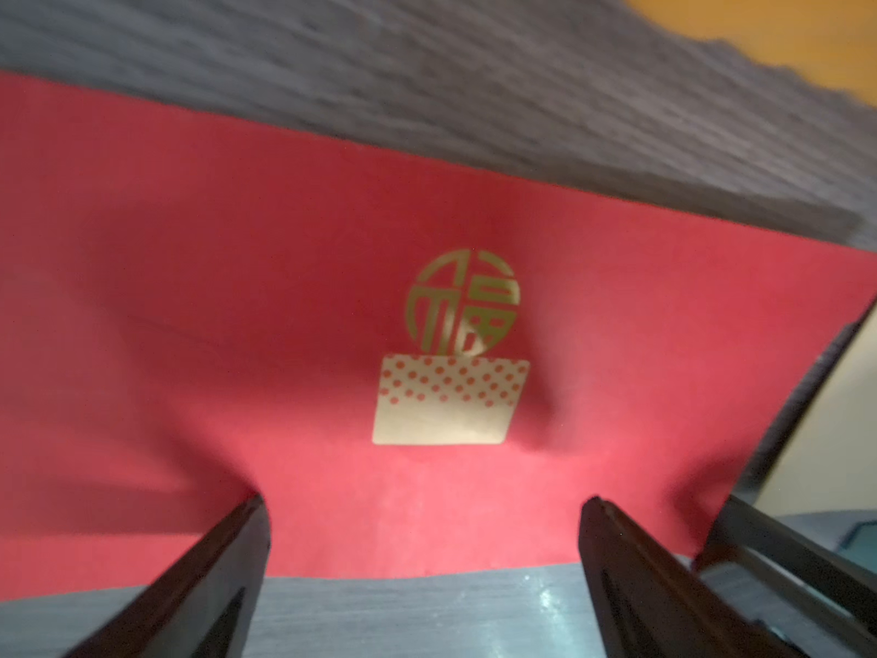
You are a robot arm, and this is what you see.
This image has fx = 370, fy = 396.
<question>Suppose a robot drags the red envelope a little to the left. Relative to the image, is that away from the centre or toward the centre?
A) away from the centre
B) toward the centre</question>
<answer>A) away from the centre</answer>
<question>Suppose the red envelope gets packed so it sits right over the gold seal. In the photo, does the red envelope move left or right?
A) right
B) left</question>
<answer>A) right</answer>
